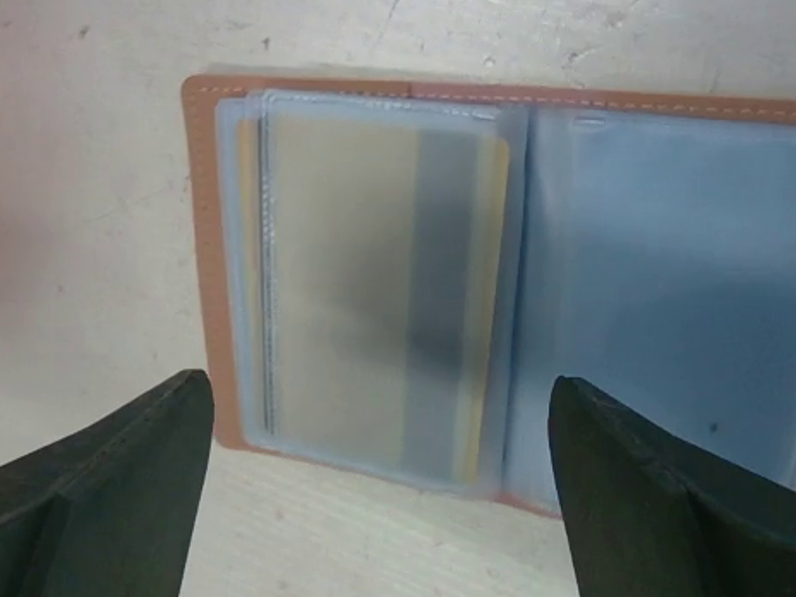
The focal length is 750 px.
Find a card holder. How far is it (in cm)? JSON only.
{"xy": [486, 239], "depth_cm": 16.2}
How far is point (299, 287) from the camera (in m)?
0.182
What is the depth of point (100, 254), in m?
0.218
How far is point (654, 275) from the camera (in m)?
0.155
